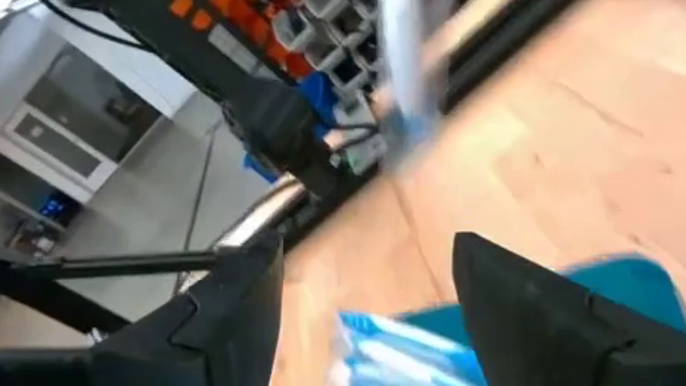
Query: how far away is pixel 549,95 from the camera in this shot
Give it in meters.
Result: The depth is 0.43 m.
Query: Between pixel 261,11 and pixel 24,65, which is further from where the shot was taken?
Result: Pixel 24,65.
Query: please estimate depth for pixel 9,226
Give it in meters.
Result: The camera is 4.62 m from pixel 9,226.
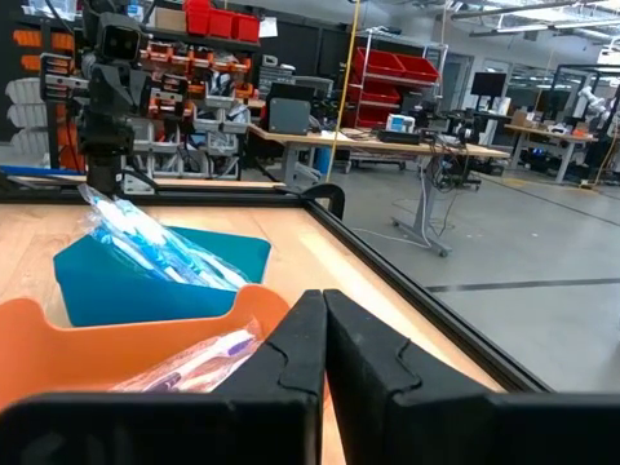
Query: how far away is pixel 385,54 from the camera in this shot
Give it in meters.
Result: The depth is 5.19 m.
Query: Between pixel 62,150 and pixel 398,113, which is further from where the shot was taken?
Result: Pixel 398,113.
Query: please estimate depth for pixel 570,308
Give it in meters.
Result: The camera is 2.59 m from pixel 570,308.
